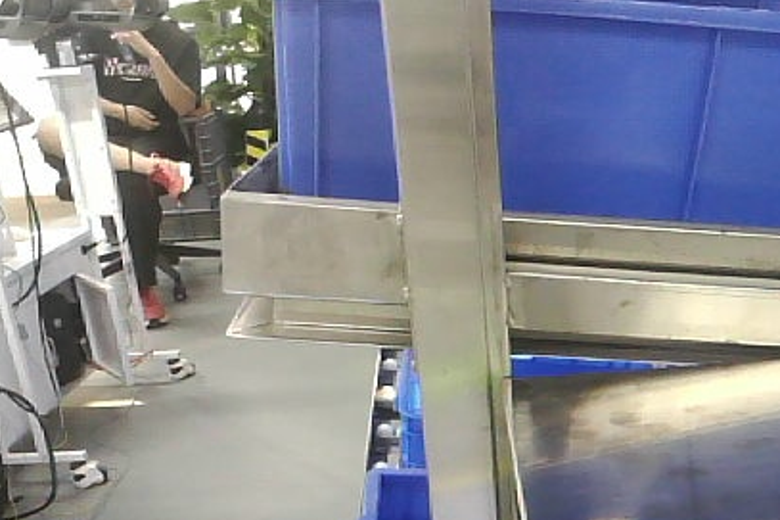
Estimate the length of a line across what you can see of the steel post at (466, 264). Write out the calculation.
Real size ≈ 6.4 cm
Edge pixels: (408, 268), (505, 262)
Size in the image = √((505 − 408)² + (268 − 262)²) = 97 px
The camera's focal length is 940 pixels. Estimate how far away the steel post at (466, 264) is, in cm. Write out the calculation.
Distance from the camera = focal length × real size ÷ size in the image = 940 × 6.4 ÷ 97 = 62.0 cm
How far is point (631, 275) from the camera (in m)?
0.644
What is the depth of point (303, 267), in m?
0.664
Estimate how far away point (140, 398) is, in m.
2.593
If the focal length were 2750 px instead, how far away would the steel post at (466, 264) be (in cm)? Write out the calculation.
Distance from the camera = focal length × real size ÷ size in the image = 2750 × 6.4 ÷ 97 = 181.4 cm
